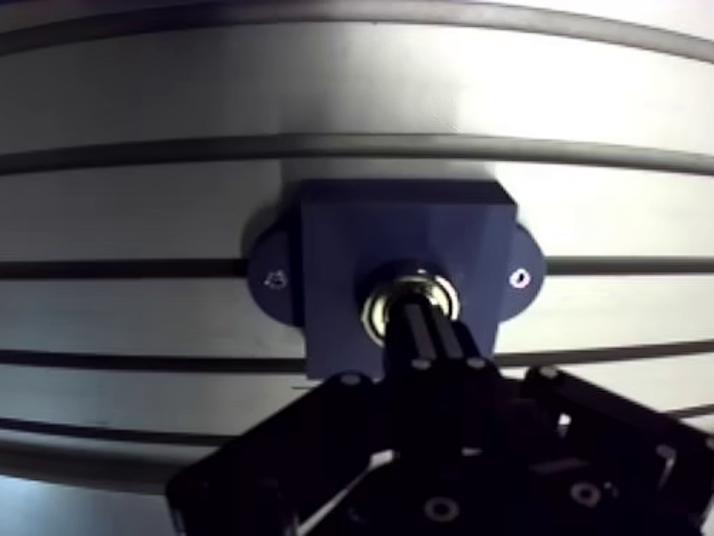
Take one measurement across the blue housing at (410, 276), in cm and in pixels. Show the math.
True span ≈ 11.9 cm
Opposite edges: (247, 281), (546, 273)
Span in pixels = √((546 − 247)² + (281 − 273)²) = 299 px
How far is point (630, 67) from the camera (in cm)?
17.6
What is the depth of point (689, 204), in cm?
20.3
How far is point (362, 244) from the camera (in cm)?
18.6
